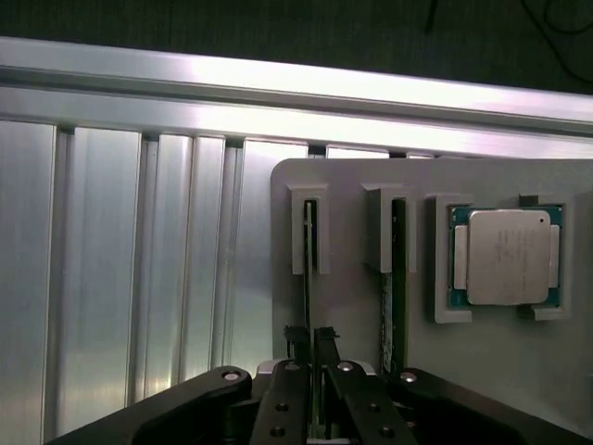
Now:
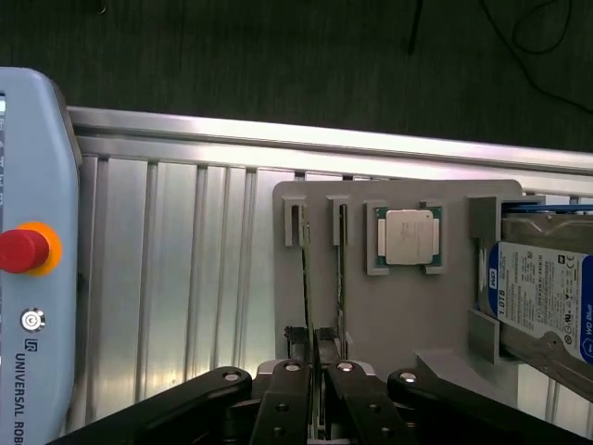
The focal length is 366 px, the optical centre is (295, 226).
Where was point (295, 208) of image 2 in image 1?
[309, 203]
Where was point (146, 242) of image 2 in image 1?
[58, 262]
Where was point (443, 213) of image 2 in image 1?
[566, 216]
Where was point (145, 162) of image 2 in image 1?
[52, 127]
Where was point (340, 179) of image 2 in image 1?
[386, 156]
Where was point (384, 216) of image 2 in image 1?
[465, 220]
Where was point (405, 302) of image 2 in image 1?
[492, 364]
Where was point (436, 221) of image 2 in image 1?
[555, 228]
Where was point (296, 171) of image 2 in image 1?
[311, 144]
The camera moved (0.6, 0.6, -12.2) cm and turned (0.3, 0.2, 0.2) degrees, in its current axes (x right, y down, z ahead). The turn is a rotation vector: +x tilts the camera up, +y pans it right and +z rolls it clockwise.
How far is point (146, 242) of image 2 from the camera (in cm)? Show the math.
Same point in image 1: (58, 262)
Lens distortion: small
Corrected for the turn = (58, 262) rotated by (-0.3, -0.2, -0.2) degrees = (56, 265)
Shift in x = 56 - 146 = -90 px
Pixels from centre = 56 - 295 = -239 px
Depth = (focal length * move right - pixels from centre * move ahead) / shift = (366 * 0.6 - (-239) * (-12.2)) / (-90) = (219.6 - 2915.8) / (-90) = -2696.2 / (-90) = 30.0 cm
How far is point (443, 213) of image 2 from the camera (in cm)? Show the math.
Same point in image 1: (566, 216)
Lens distortion: small
Corrected for the turn = (566, 216) rotated by (-0.3, -0.2, -0.2) degrees = (564, 217)
Shift in x = 564 - 443 = 121 px
Pixels from centre = 564 - 295 = 269 px
Depth = (focal length * move right - pixels from centre * move ahead) / shift = (366 * 0.6 - 269 * (-12.2)) / 121 = (219.6 - (-3281.8)) / 121 = 3501.4 / 121 = 28.9 cm
